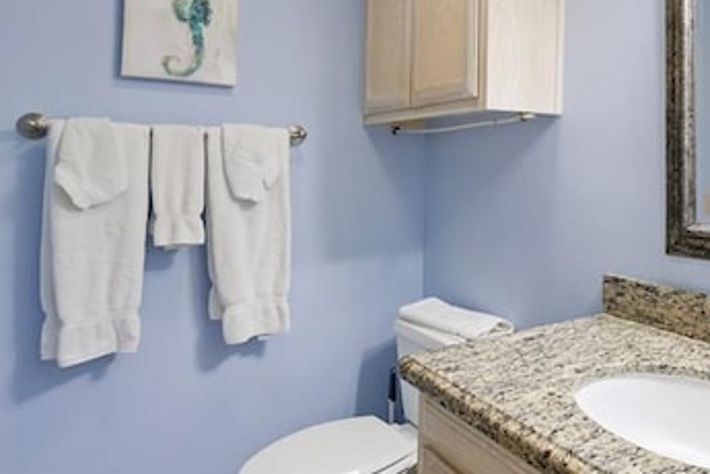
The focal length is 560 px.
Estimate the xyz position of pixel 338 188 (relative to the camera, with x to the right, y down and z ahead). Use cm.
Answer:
(-4, -19, 211)

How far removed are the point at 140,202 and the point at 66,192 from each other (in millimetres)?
177

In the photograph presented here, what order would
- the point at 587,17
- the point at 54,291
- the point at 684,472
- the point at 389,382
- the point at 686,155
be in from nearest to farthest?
the point at 684,472, the point at 686,155, the point at 587,17, the point at 54,291, the point at 389,382

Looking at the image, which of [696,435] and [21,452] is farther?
[21,452]

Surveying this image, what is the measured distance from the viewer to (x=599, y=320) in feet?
4.35

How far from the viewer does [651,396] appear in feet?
3.31

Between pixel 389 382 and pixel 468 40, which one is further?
pixel 389 382

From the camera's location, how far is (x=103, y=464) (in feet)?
6.34

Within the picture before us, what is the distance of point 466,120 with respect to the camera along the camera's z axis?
1901 millimetres

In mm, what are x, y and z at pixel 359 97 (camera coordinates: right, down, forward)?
(28, -526, 2092)

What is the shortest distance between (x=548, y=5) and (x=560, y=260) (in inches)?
28.4

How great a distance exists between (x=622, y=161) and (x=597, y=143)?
10 centimetres

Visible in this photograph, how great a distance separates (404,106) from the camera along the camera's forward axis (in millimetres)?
1767

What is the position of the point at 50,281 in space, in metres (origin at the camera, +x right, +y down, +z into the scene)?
(-0.79, 0.10, 1.75)

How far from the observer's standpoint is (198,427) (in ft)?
6.65

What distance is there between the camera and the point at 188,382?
2.00 m

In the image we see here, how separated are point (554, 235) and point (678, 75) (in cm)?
59

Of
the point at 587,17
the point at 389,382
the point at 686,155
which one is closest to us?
the point at 686,155

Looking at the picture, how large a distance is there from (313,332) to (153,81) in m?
0.99

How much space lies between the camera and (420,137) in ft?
7.26

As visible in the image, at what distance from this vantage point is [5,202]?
5.76ft

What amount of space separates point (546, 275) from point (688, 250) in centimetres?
49

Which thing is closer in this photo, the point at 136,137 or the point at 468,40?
the point at 468,40
